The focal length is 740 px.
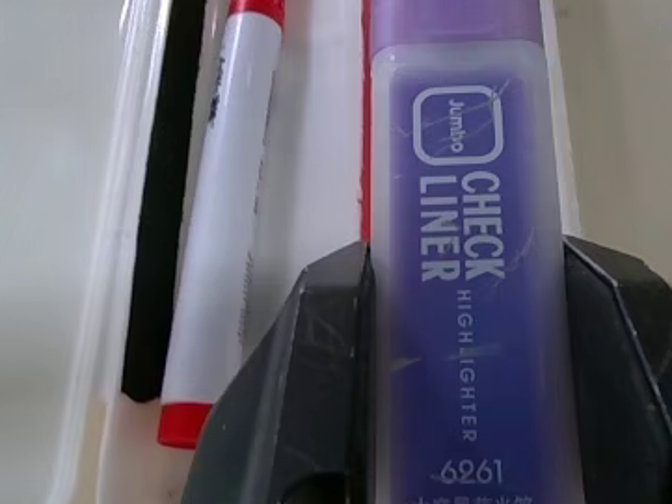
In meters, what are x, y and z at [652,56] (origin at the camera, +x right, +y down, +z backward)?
(0.067, -0.041, -0.149)

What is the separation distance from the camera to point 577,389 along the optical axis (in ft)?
0.27

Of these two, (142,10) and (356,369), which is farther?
(142,10)

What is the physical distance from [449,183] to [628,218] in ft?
0.22

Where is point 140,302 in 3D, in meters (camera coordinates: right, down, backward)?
(-0.039, 0.010, -0.151)

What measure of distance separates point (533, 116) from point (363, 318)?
34 mm

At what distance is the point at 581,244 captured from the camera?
90 mm

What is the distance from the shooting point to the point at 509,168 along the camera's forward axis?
0.286ft

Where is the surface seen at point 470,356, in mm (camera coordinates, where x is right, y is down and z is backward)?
(15, 12, -81)

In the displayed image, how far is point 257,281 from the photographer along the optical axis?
15.5cm

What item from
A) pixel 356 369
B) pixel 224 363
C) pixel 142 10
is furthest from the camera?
pixel 142 10

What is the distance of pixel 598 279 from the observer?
0.08 meters

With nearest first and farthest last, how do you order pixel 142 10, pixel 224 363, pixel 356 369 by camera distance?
pixel 356 369 → pixel 224 363 → pixel 142 10

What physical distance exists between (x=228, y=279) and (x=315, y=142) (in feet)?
0.12

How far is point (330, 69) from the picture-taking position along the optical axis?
17.0cm

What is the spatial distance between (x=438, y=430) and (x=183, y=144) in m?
0.11

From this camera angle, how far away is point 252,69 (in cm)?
16.7

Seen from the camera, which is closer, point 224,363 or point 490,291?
point 490,291

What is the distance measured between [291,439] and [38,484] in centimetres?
9.3

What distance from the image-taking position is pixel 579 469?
7.9 cm

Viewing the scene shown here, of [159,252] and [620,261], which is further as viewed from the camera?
[159,252]

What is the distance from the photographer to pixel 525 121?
3.53 inches
